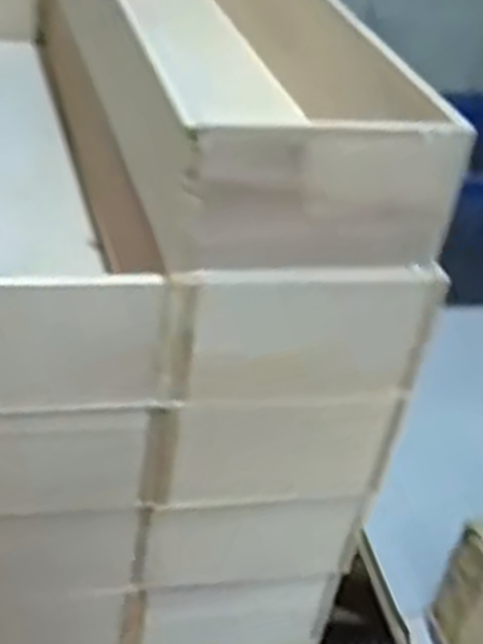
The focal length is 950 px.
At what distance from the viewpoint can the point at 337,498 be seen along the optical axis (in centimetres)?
58.8

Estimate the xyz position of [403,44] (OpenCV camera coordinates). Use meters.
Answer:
(0.407, -0.695, 2.556)

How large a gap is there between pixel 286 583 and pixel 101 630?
130 mm

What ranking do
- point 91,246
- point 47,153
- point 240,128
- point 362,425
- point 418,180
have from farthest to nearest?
point 47,153
point 91,246
point 362,425
point 418,180
point 240,128

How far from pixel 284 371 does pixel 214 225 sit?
0.381 ft

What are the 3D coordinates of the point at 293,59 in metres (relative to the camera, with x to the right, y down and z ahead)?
(0.035, -0.179, 0.688)

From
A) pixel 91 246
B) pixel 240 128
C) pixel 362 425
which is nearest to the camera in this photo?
pixel 240 128

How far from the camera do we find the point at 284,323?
1.727ft

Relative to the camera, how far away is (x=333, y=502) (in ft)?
1.94

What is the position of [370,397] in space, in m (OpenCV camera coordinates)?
(0.073, 0.043, 0.546)

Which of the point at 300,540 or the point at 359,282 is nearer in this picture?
the point at 359,282

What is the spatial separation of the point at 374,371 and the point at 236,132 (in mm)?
171

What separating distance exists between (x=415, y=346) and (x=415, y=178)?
9.6cm

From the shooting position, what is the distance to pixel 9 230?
25.09 inches

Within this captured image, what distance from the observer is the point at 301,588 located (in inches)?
25.31

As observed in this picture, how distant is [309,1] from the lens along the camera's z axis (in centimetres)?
64.5

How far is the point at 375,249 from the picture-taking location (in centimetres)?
50.0

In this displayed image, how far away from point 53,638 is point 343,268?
0.30 meters

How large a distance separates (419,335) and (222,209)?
0.14m

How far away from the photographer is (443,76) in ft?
8.63

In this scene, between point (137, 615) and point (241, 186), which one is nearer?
point (241, 186)

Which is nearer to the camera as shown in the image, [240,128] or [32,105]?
[240,128]

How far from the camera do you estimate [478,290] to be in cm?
236.0
